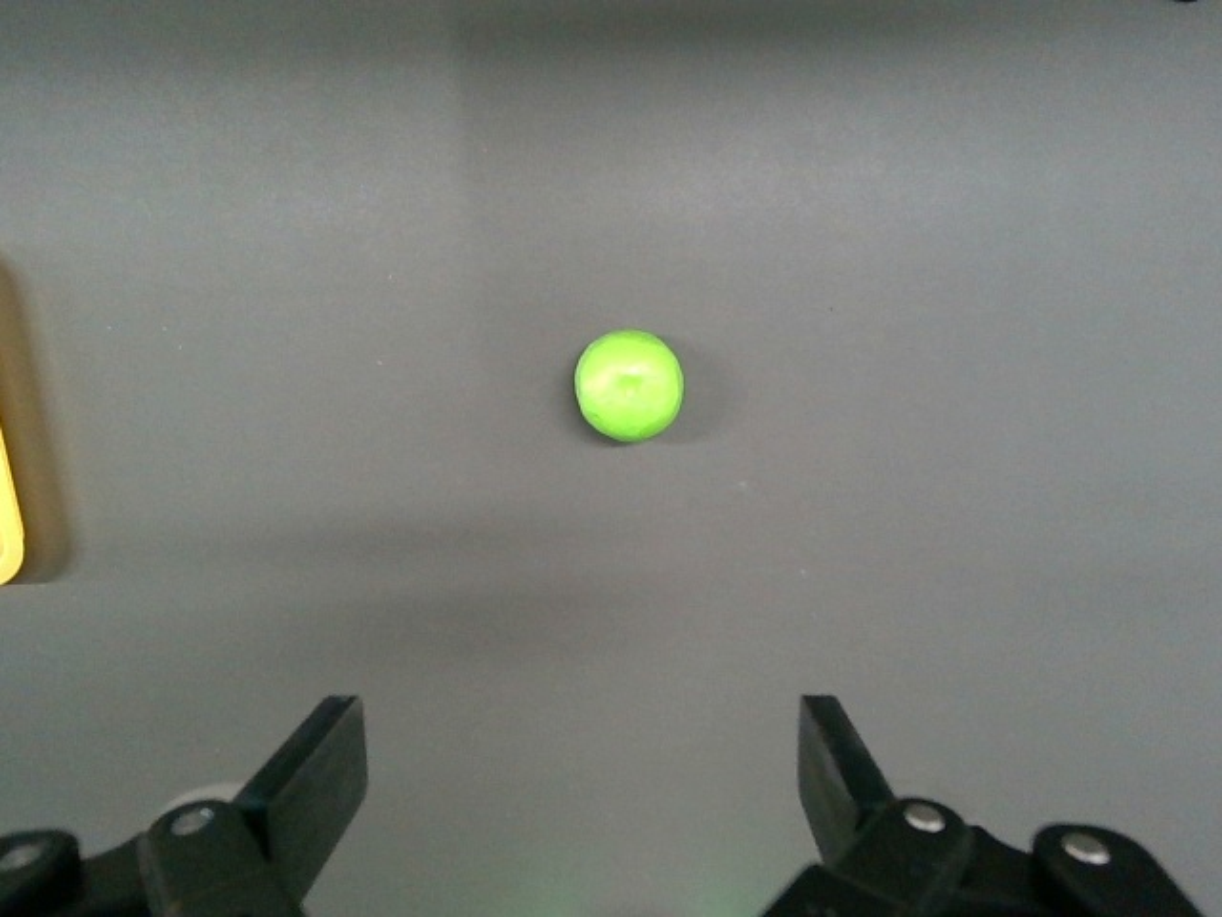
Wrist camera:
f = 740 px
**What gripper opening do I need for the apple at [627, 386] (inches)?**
~2.9 in

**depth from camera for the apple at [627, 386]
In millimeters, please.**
~486 mm

